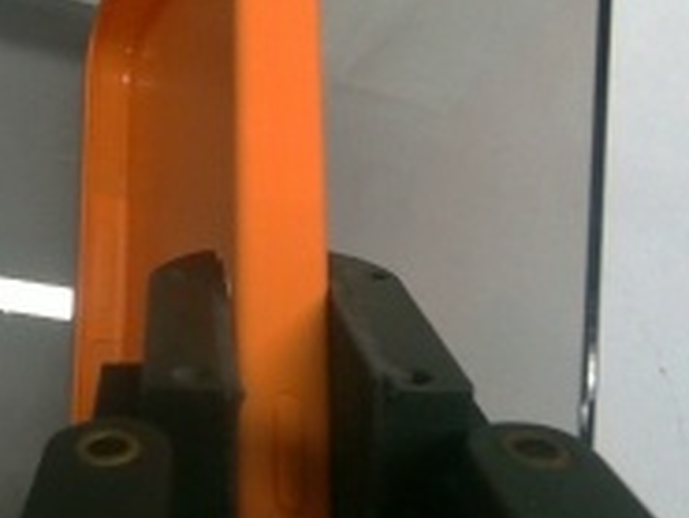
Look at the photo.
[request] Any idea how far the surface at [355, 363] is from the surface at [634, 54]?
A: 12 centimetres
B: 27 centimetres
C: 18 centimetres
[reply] C
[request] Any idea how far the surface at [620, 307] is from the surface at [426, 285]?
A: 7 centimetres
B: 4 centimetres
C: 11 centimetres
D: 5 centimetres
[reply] D
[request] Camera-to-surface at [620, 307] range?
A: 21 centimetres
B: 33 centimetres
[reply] A
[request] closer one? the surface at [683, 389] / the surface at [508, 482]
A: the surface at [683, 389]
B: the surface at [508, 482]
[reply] B
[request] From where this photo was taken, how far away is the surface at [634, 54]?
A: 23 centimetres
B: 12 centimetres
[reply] A
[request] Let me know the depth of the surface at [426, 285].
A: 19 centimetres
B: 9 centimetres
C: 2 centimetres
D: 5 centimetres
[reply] A
